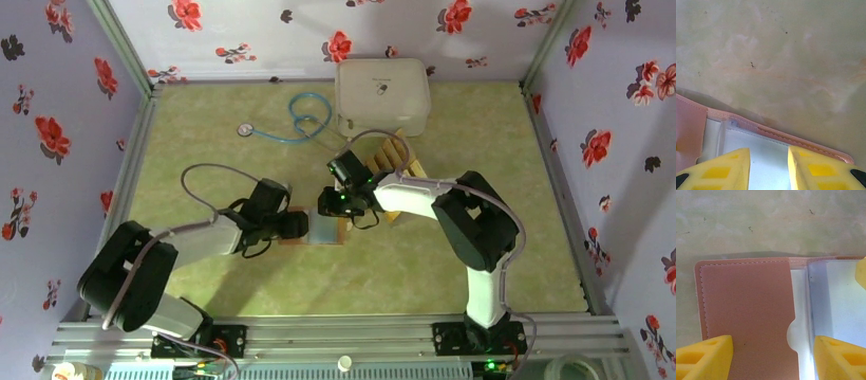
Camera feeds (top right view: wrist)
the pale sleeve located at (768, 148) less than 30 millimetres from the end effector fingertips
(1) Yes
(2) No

1

